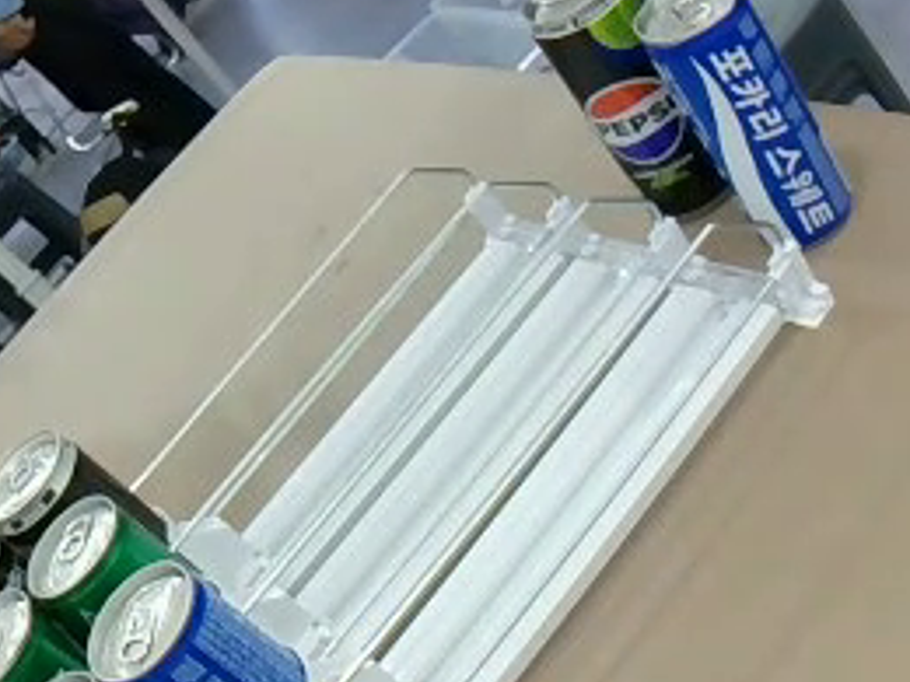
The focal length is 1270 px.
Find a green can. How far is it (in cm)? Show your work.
Location: (99, 543)
Edges: (42, 609), (134, 517)
Span in the image = √((134 − 42)² + (609 − 517)²) = 130 px
Actual span ≈ 5.4 cm
Distance from the camera = focal length × actual span / span in the image = 1270 × 5.4 / 130 = 52.8 cm
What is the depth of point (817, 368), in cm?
51.8
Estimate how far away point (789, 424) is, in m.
0.51
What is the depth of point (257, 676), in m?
0.47
